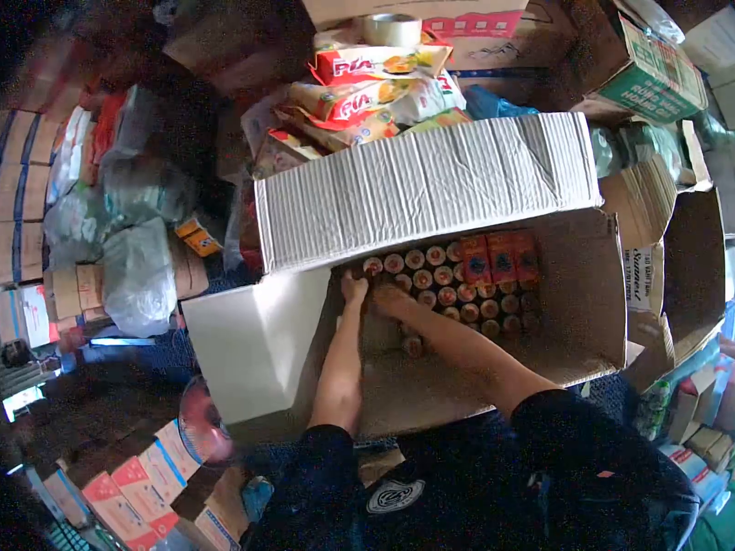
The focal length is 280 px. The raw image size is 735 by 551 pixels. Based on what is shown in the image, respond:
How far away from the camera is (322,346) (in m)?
0.49

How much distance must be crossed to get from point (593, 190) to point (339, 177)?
1.126 feet

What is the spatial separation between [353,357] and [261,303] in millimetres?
175

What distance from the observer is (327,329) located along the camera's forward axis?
530mm

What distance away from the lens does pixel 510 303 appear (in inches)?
24.93

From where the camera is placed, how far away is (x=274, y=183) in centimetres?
35.6

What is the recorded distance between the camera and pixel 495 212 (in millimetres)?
306

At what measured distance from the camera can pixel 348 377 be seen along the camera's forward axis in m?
0.41

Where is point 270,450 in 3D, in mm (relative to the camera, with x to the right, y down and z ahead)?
(-150, 258, 344)

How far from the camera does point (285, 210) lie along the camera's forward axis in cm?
35.4

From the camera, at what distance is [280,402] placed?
14.76 inches

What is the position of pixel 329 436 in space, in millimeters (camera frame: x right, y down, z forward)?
(-56, 215, 333)

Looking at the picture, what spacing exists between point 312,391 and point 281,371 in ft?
0.18

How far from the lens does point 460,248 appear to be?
2.077 feet

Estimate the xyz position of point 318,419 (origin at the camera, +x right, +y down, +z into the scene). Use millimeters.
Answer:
(-70, 194, 345)
